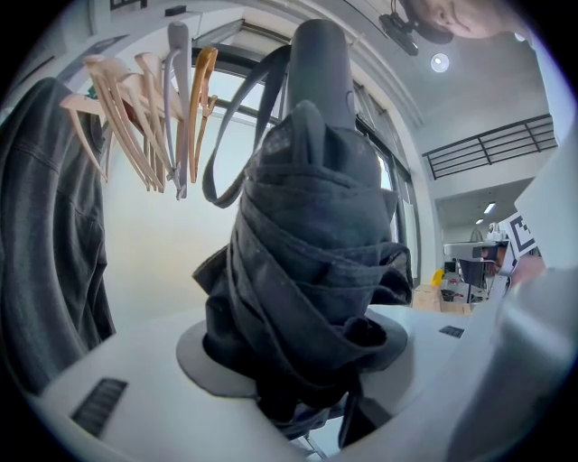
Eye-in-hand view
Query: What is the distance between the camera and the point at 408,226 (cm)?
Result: 163.1cm.
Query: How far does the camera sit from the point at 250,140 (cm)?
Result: 61.9cm.
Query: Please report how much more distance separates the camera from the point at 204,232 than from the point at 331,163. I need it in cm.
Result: 42.5cm.
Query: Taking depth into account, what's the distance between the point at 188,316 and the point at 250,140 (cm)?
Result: 86.0cm.
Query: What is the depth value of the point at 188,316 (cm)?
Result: 41.4cm.
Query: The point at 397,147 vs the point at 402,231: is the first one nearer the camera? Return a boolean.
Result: False
